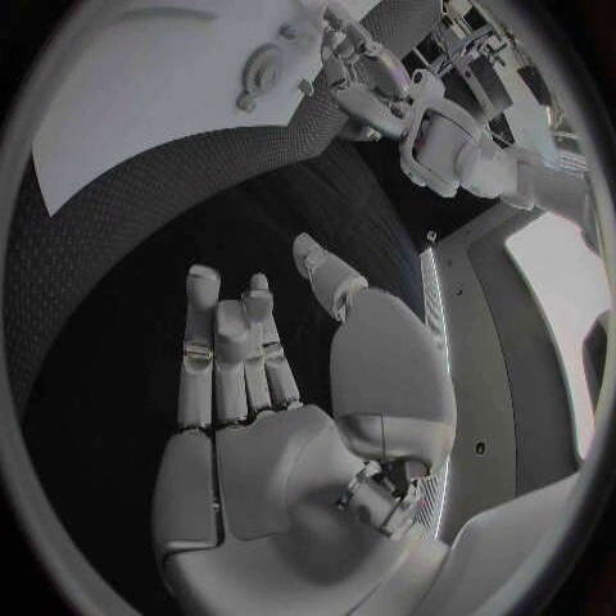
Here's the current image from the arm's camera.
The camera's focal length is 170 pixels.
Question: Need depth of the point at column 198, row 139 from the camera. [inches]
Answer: 6 inches

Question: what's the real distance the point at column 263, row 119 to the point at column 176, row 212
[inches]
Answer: 7 inches

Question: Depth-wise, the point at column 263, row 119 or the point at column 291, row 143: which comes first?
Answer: The point at column 263, row 119

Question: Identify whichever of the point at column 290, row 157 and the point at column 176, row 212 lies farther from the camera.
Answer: The point at column 290, row 157

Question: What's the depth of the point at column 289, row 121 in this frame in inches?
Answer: 11 inches

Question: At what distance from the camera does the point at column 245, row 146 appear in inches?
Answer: 10 inches

